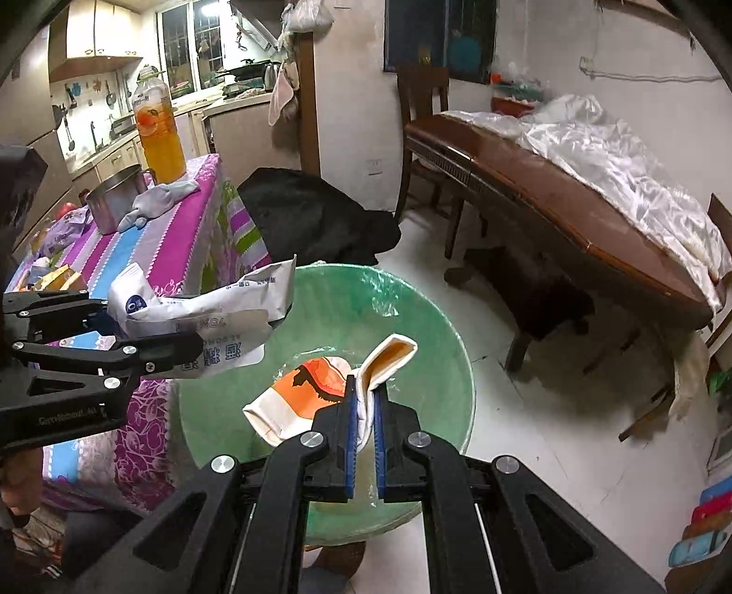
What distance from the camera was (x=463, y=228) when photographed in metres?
1.674

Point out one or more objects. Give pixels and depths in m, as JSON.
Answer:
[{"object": "crushed paper cup", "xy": [310, 388], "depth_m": 0.131}]

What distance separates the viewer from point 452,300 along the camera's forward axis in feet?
4.163

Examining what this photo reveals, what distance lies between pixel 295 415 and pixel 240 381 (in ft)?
0.629

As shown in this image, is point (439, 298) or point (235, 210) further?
point (439, 298)

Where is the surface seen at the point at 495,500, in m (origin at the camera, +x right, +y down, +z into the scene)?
(0.032, 0.050, 0.053)

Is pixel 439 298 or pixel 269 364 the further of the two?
pixel 439 298

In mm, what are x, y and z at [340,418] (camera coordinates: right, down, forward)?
(-8, 40, 89)

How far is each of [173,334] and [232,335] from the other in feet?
0.129

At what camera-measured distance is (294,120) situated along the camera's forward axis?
130.0 centimetres

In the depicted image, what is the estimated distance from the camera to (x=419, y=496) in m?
0.061

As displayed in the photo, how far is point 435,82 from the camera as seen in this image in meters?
1.224

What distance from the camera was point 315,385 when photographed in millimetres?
134

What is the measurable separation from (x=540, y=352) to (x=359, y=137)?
1.394 meters

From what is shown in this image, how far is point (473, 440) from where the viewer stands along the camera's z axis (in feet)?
2.718

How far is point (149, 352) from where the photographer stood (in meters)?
0.110

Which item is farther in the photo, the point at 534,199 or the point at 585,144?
the point at 585,144

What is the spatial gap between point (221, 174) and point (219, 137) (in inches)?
42.68
